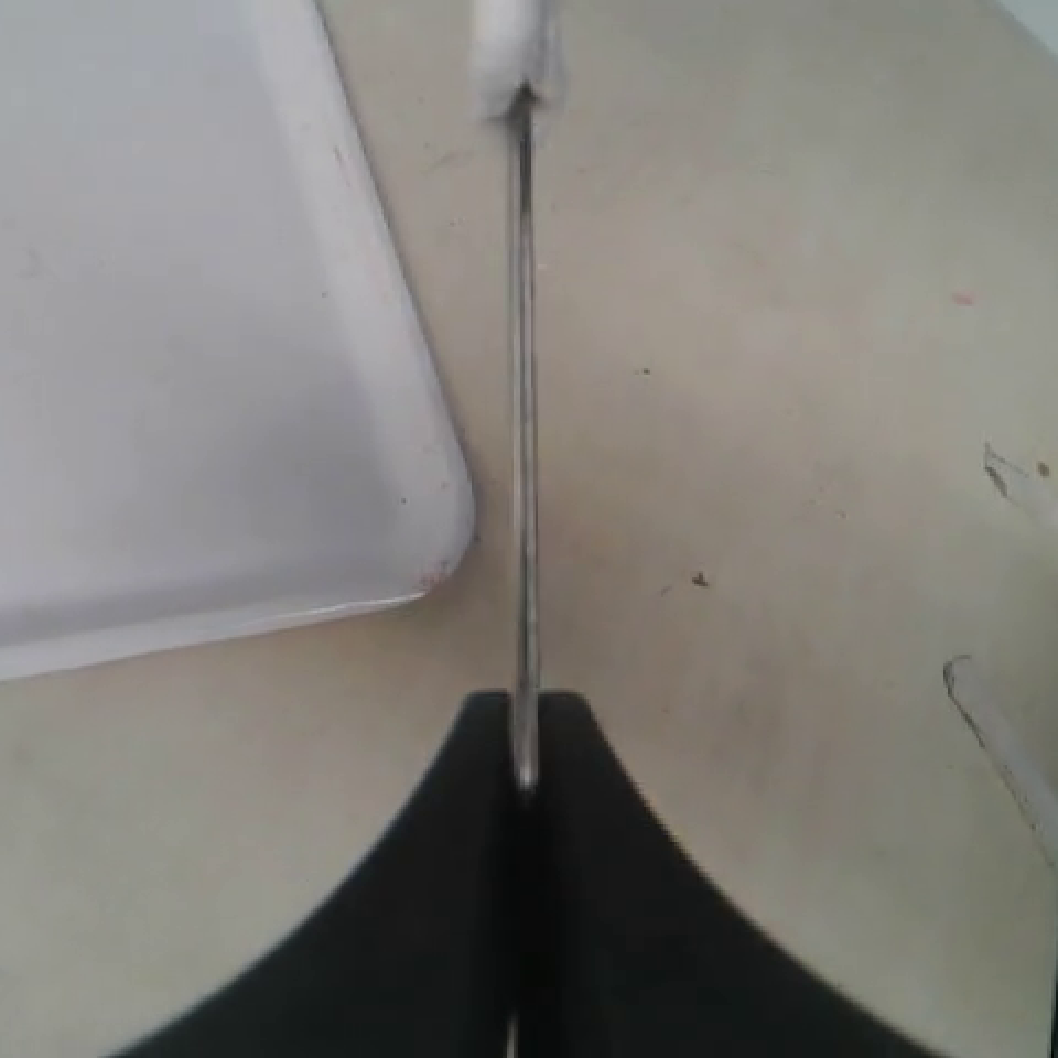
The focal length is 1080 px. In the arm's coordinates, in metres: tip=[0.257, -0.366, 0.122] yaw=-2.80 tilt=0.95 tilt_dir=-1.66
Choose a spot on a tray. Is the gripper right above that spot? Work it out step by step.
Tray: at (413, 419)
Spot straight below the gripper: (201, 894)
Offset right in the picture: about 0.040 m
Offset up in the picture: about 0.121 m
Picture right, in the arm's axes = (cos(yaw), sin(yaw)) = (cos(-2.80), sin(-2.80)) = (-0.942, -0.335)
Picture up, in the arm's axes = (-sin(yaw), cos(yaw)) = (0.335, -0.942)
Move = offset right * picture right + offset up * picture up = 0.040 * (-0.942, -0.335) + 0.121 * (0.335, -0.942) = (0.003, -0.127) m
Goal = tip + move = (0.257, -0.366) + (0.003, -0.127) = (0.260, -0.493) m
Distance to move = sqrt(0.003^2 + (-0.127)^2) = 0.127 m
Lined up (within 0.02 m)? 0.127 >= 0.02, so no
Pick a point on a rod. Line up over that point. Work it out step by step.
Rod: at (523, 441)
Spot straight below the gripper: (201, 894)
Offset right in the picture: about 0.076 m
Offset up in the picture: about 0.125 m
Picture right, in the arm's axes = (cos(yaw), sin(yaw)) = (cos(-2.80), sin(-2.80)) = (-0.942, -0.335)
Picture up, in the arm's axes = (-sin(yaw), cos(yaw)) = (0.335, -0.942)
Move = offset right * picture right + offset up * picture up = 0.076 * (-0.942, -0.335) + 0.125 * (0.335, -0.942) = (-0.030, -0.143) m
Goal = tip + move = (0.257, -0.366) + (-0.030, -0.143) = (0.227, -0.509) m
Distance to move = sqrt((-0.030)^2 + (-0.143)^2) = 0.146 m
Lined up already (within 0.02 m)? 0.146 >= 0.02, so no
